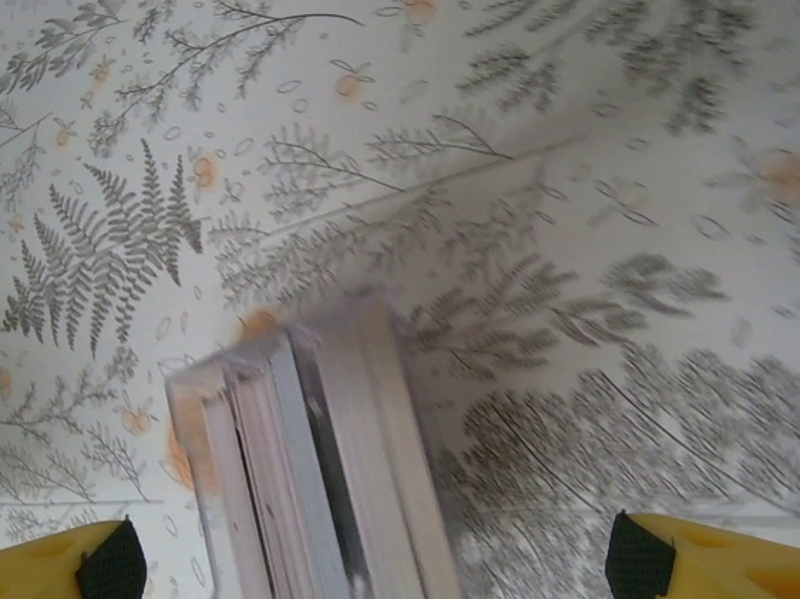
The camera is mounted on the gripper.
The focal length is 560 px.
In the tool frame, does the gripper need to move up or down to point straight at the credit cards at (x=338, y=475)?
Down.

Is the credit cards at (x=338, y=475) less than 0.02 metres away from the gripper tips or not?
No.

